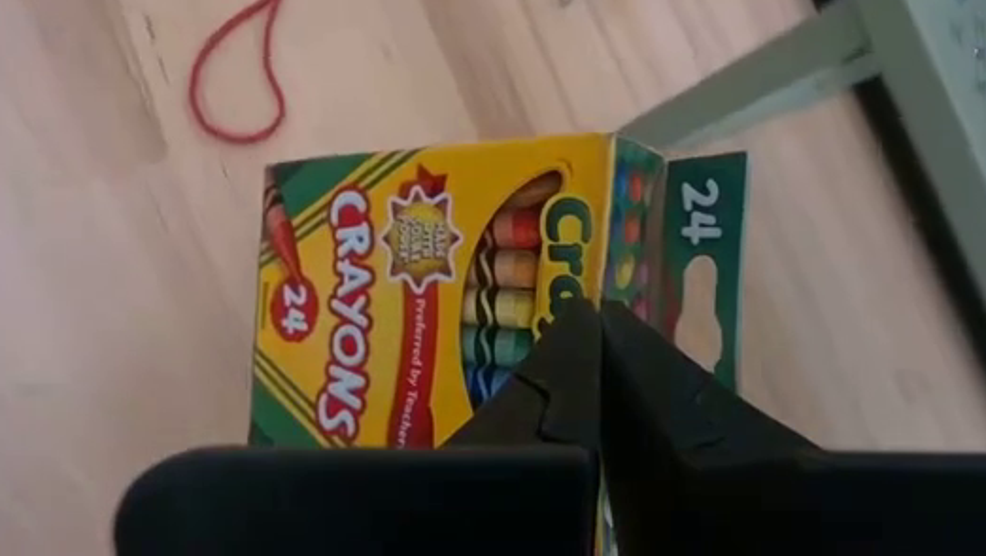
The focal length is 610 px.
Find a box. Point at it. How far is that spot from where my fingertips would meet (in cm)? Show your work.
Where the fingertips would meet: pixel (603, 323), depth ≈ 10.9 cm
Box: pixel (429, 244), depth ≈ 12.3 cm
Ahead = object depth - fingertip depth = 12.3 - 10.9 = 1.4 cm
Right of the fingertips ≈ -3.4 cm
Down from the fingertips ≈ -1.3 cm
Straight-line distance = sqrt(ahead^2 + right^2 + down^2) = sqrt(1.4^2 + (-3.4)^2 + (-1.3)^2) = 3.9 cm
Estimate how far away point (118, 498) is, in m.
0.173
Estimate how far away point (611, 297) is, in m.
0.109
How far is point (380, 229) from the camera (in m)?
0.128
